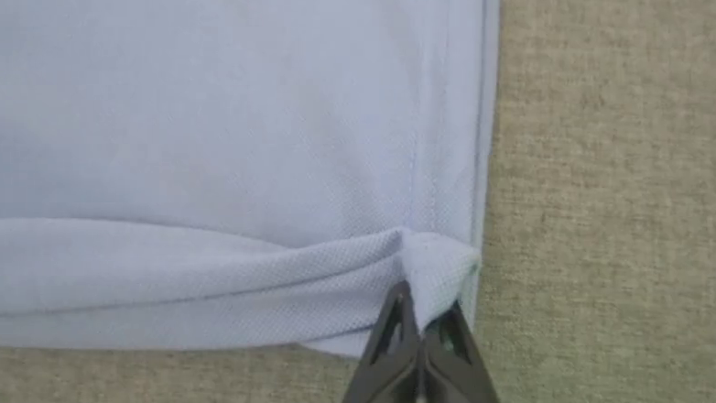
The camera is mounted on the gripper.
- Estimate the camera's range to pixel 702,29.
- 12 centimetres.
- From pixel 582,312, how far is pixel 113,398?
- 12 centimetres.
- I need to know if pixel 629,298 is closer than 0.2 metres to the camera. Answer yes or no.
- Yes.
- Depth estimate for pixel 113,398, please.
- 12 centimetres.
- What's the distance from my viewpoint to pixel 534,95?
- 12 centimetres.
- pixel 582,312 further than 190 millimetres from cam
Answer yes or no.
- No.
